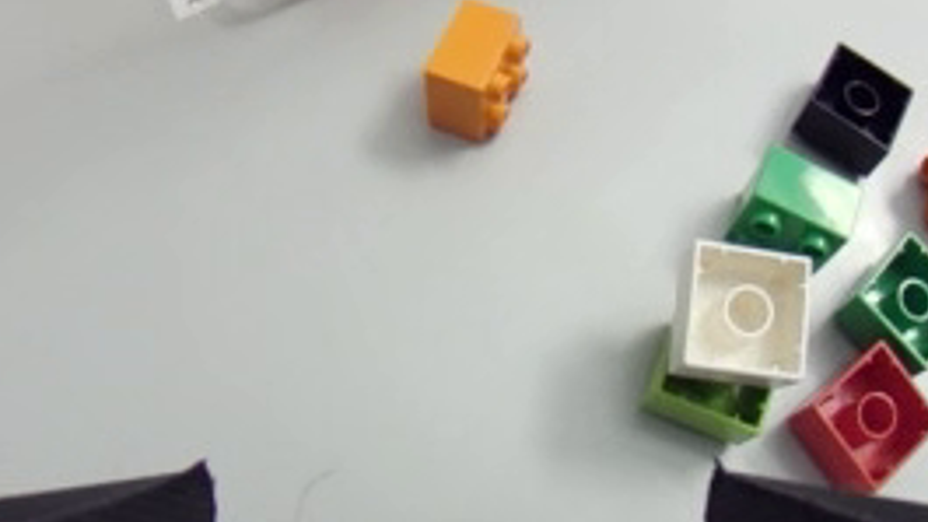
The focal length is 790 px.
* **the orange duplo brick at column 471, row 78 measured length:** 43 millimetres
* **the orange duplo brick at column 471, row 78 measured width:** 27 millimetres
